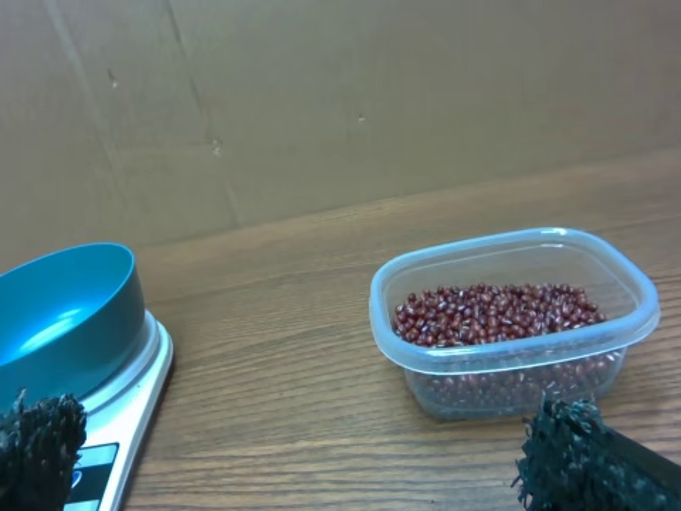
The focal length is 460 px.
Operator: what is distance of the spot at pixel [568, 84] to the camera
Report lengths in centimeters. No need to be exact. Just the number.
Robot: 56
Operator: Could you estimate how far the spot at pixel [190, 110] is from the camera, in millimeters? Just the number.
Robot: 566
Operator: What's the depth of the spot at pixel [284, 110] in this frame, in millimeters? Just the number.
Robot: 569
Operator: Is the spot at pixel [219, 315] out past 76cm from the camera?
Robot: no
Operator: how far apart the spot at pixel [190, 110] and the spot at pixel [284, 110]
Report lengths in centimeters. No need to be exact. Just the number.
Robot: 12
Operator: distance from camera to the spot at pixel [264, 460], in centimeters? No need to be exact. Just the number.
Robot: 30
